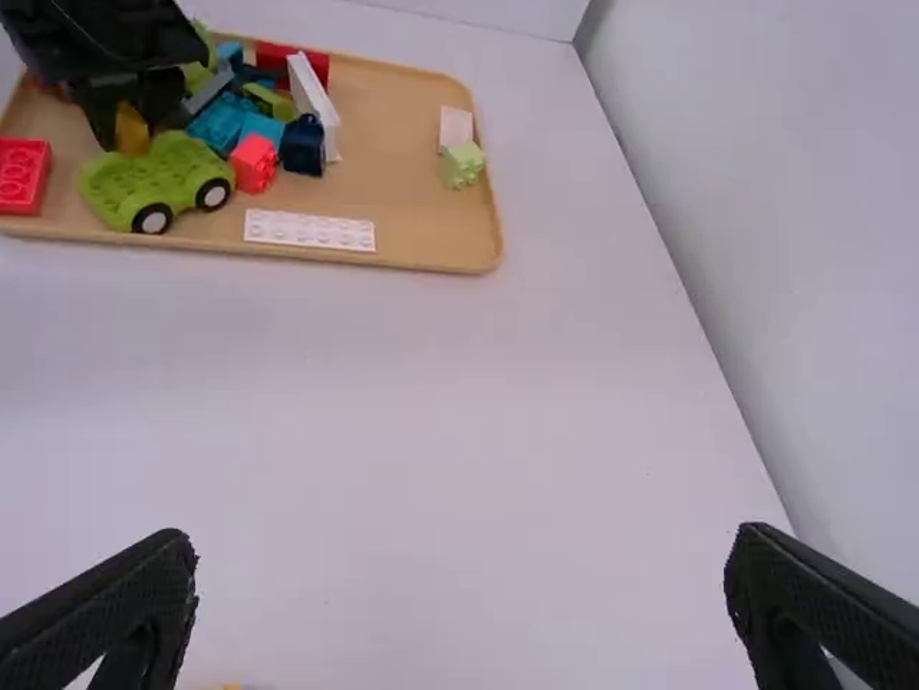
**how wide the dark blue block at x=303, y=144 is? Give it in centimetres. Tell me briefly.**
Just about 3.5 cm.

**Of the two, the green car and the light green block at x=463, y=164, which is closest to the camera? Answer in a sentence.**
The green car is the nearer one.

**Compute the norm of the vector from the long white block at x=309, y=232 to the green car at x=155, y=178. Give it in centimetres. Answer in a sentence.**
That's roughly 11.0 cm.

